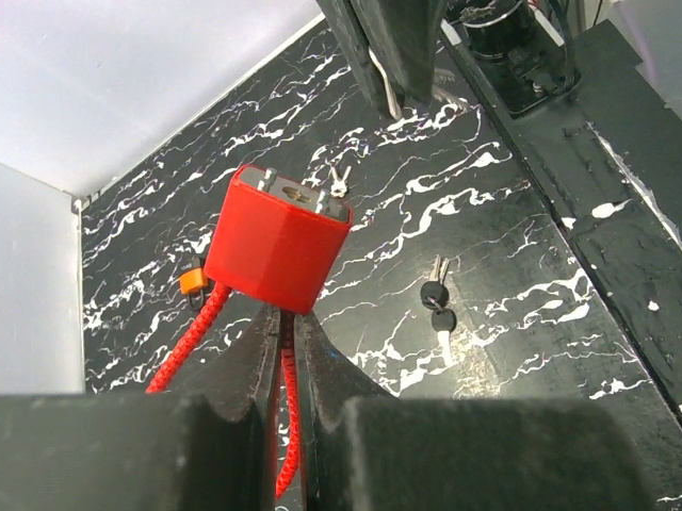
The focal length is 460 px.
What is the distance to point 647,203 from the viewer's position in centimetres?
41.4

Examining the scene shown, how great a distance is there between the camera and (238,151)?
688 millimetres

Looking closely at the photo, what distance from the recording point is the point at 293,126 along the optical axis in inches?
25.49

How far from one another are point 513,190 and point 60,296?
74.2 cm

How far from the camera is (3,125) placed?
72.0cm

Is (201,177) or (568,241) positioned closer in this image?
(568,241)

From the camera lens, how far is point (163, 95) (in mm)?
770

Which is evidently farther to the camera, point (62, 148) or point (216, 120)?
point (62, 148)

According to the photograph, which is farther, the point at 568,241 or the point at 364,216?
the point at 364,216

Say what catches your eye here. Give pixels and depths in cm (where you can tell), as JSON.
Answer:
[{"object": "red cable", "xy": [195, 330]}, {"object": "padlock", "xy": [276, 236], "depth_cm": 11.9}]

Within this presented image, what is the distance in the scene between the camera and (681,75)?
1.422 ft

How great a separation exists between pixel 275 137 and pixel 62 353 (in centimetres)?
50.4

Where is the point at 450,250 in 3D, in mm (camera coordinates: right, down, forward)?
(110, -5, 485)

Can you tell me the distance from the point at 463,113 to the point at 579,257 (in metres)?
0.20

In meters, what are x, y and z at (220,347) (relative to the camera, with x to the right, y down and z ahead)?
(-0.159, 0.121, 0.592)

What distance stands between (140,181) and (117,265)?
0.514 feet

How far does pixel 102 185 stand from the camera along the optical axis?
0.86 m

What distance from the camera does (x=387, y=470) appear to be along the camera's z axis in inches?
1.22
